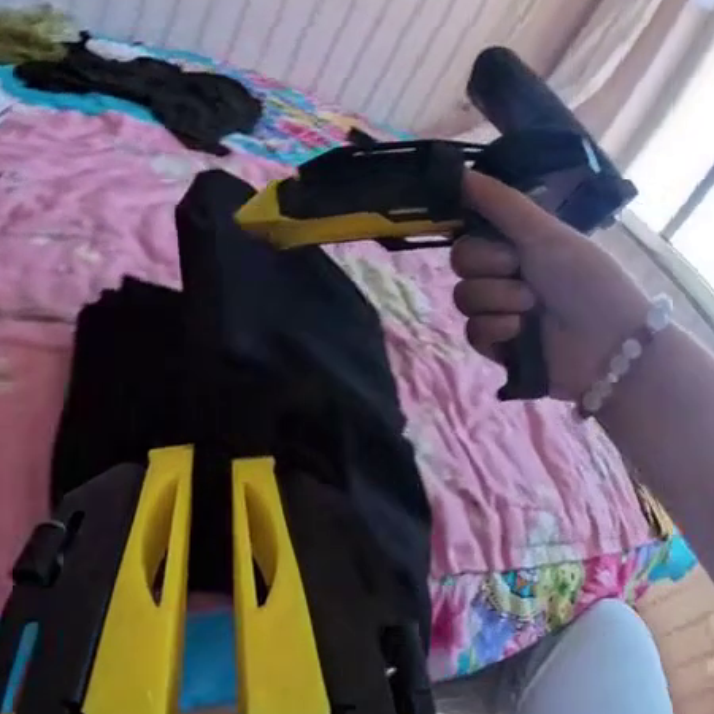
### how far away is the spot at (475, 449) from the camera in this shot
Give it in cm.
51.7 cm.

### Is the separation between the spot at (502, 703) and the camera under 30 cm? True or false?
False.

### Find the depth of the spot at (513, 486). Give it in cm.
51.1 cm.

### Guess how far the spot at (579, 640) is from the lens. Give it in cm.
45.8 cm.

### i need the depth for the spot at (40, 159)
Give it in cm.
47.9 cm.

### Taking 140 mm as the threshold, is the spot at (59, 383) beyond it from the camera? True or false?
True.

